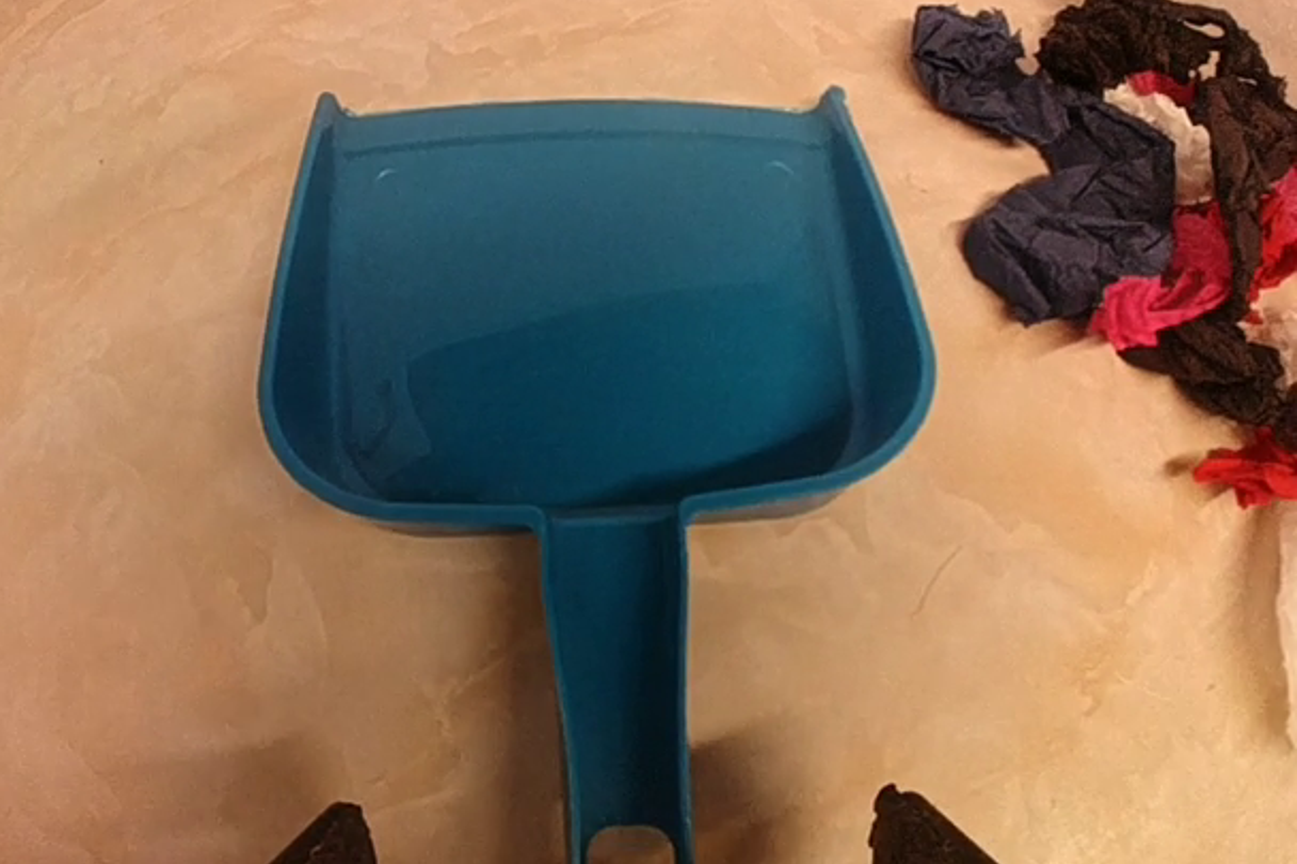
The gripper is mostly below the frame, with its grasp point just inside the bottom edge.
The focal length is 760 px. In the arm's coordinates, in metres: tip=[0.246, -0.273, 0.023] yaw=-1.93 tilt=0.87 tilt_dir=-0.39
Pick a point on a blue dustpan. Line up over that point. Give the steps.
Blue dustpan: at (598, 327)
Spot straight below the gripper: (623, 836)
Gap right in the picture ≈ -0.003 m
Gap up in the picture ≈ 0.092 m
Picture right, in the arm's axes = (cos(yaw), sin(yaw)) = (cos(-1.93), sin(-1.93)) = (-0.352, -0.936)
Picture up, in the arm's axes = (-sin(yaw), cos(yaw)) = (0.936, -0.352)
Move = gap right · picture right + gap up · picture up = -0.003 · (-0.352, -0.936) + 0.092 · (0.936, -0.352) = (0.087, -0.030) m
New position = tip + move = (0.246, -0.273) + (0.087, -0.030) = (0.333, -0.303) m
Length of the move = √(0.087² + (-0.030)²) = 0.092 m
Lined up before moving (within 0.02 m)? 0.092 ≥ 0.02, so no
